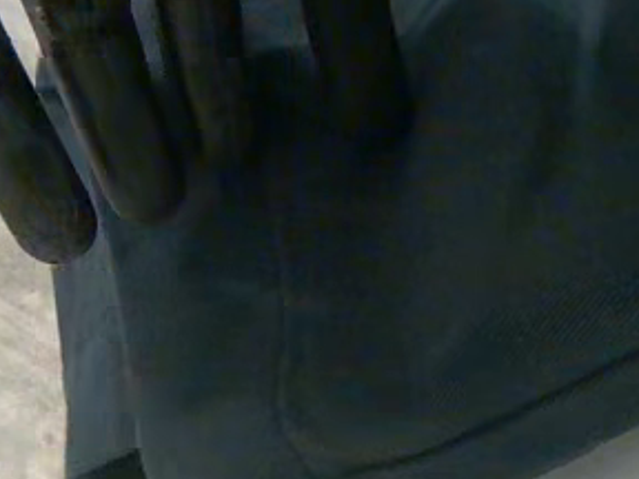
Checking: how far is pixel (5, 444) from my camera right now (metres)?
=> It's 0.476 m away.
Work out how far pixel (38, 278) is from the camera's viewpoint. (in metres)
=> The camera is 0.517 m from pixel (38, 278).
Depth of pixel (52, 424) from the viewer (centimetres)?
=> 49.2 cm from the camera.
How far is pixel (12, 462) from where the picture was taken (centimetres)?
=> I'd estimate 47.4 cm.
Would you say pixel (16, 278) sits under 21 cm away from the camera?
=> no
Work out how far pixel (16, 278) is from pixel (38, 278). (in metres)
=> That's roughly 0.013 m.
